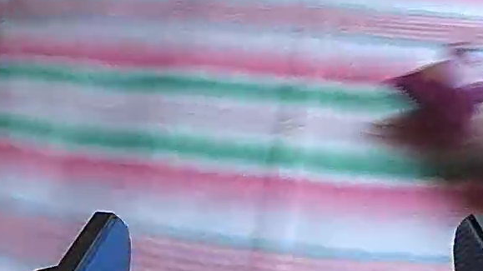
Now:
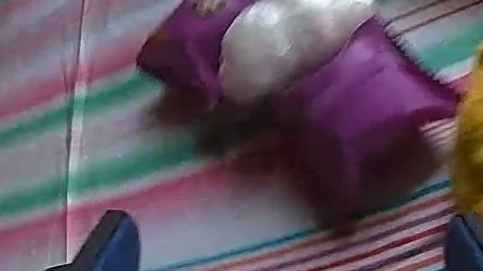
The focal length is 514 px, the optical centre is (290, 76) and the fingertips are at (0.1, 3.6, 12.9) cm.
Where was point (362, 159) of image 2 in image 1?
out of view
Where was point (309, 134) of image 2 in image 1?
out of view
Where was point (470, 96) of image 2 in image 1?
out of view
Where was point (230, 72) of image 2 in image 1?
out of view
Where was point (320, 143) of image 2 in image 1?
out of view
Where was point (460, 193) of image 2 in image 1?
out of view
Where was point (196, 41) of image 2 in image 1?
[460, 91]
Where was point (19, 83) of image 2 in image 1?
[222, 44]
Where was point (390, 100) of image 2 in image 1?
out of view
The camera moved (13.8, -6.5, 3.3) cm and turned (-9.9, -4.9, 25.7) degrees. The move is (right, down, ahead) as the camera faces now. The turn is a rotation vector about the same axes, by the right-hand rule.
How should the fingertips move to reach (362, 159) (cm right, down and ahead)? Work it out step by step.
Match in image 1: out of view, so can't triangulate
Depth by eye ≈ 17.5 cm
Right of the camera = (x - centre x) · depth / focal length = (362 - 290) · 17.5 / 514 = 2.5 cm
Down from the camera = (y - centre y) · depth / focal length = (159 - 76) · 17.5 / 514 = 2.8 cm
From the fingertips = (right, down, depth) - fingertips = (2.5, 2.8, 17.5) - (0.1, 3.6, 12.9) = (2.4, -0.8, 4.6) cm
Between the fingers? no
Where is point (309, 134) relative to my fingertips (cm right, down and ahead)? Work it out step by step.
Match in image 1: out of view, so can't triangulate
Depth by eye ≈ 18.3 cm
Right of the camera = (x - centre x) · depth / focal length = (309 - 290) · 18.3 / 514 = 0.7 cm
Down from the camera = (y - centre y) · depth / focal length = (134 - 76) · 18.3 / 514 = 2.1 cm
From the fingertips = (right, down, depth) - fingertips = (0.7, 2.1, 18.3) - (0.1, 3.6, 12.9) = (0.6, -1.5, 5.4) cm
Between the fingers? no
